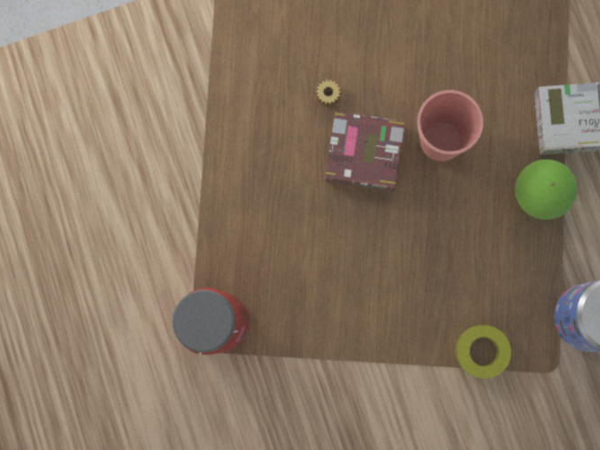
what is distance of the cup at 448,124 to the camera
(in centimetres) A rough figure will do. Answer in JSON.
Answer:
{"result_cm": 103}
Can you estimate how far the box at 364,152 is from the cup at 448,124 in centimetres? A rough figure will do. Answer in JSON.
Answer:
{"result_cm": 10}
What's the depth of the box at 364,152 in this frame in centimetres? A rough figure will do. Answer in JSON.
Answer:
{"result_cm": 101}
How far away from the viewer does point 161,370 sit in centimetres? A rough figure will do. Answer in JSON.
Answer:
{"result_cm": 102}
Could you check if point 234,321 is closer to the camera than 60 centimetres? Answer in JSON.
Answer:
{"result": false}
